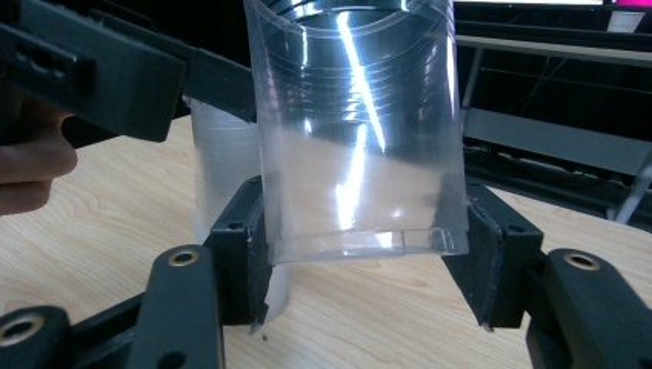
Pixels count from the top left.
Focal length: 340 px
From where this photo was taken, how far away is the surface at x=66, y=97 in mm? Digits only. 83
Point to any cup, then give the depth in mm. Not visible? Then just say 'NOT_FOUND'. x=357, y=139, 66 mm
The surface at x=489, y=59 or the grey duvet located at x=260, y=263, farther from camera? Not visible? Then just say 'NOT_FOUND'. NOT_FOUND
